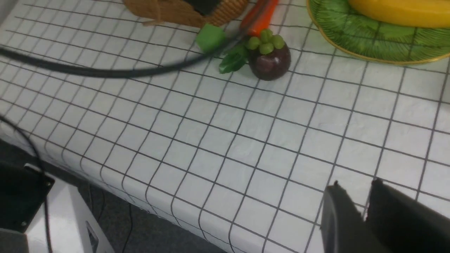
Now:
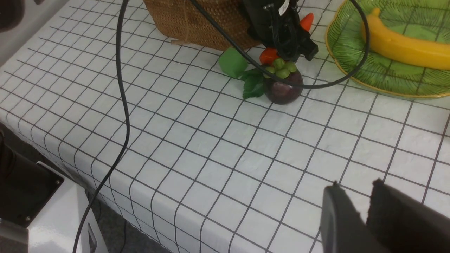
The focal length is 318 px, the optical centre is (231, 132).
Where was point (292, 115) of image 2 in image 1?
[280, 93]
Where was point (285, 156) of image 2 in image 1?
[277, 138]
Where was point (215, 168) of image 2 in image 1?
[206, 157]
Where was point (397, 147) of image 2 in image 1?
[392, 119]
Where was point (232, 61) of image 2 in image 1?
[211, 38]
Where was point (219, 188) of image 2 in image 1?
[212, 178]
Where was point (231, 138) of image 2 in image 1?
[219, 123]
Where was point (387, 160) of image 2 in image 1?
[383, 134]
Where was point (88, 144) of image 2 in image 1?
[74, 142]
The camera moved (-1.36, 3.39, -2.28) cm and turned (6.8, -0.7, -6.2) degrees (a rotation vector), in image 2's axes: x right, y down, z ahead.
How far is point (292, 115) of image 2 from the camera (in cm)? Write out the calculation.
Same point in image 1: (280, 93)
Lens distortion: small
Without the rotation = (280, 93) rotated by (-6.8, 0.7, 6.2) degrees = (286, 137)
Disparity in y = 137 - 115 = 22 px
Pixels from centre = 137 - 132 = 5 px
Depth = (focal length * move down - pixels from centre * move ahead) / disparity = (318 * 3.39 - 5 * (-2.28)) / 22 = (1078.02 - (-11.4)) / 22 = 1089.42 / 22 = 49.5 cm
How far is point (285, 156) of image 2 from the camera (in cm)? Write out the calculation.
Same point in image 1: (277, 138)
Lens distortion: small
Without the rotation = (277, 138) rotated by (-6.8, 0.7, 6.2) degrees = (278, 181)
Disparity in y = 181 - 156 = 25 px
Pixels from centre = 181 - 132 = 49 px
Depth = (focal length * move down - pixels from centre * move ahead) / disparity = (318 * 3.39 - 49 * (-2.28)) / 25 = (1078.02 - (-111.72)) / 25 = 1189.74 / 25 = 47.6 cm
